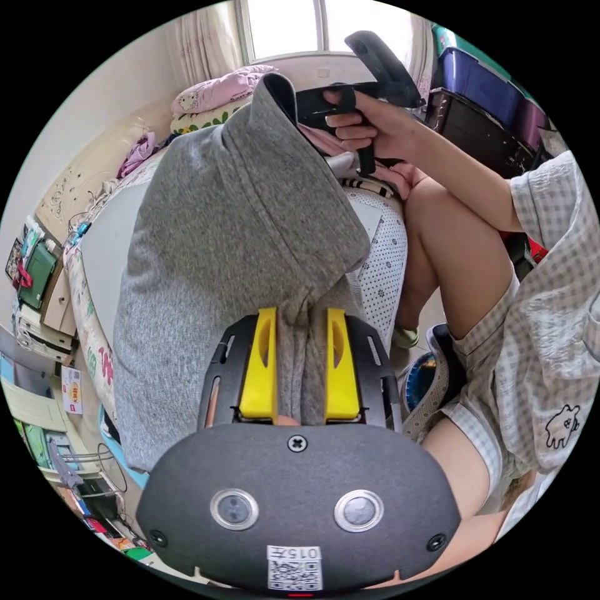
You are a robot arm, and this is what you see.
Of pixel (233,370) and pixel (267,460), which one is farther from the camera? Pixel (233,370)
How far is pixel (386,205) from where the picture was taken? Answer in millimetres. 236 mm
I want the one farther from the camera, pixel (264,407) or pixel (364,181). Pixel (364,181)
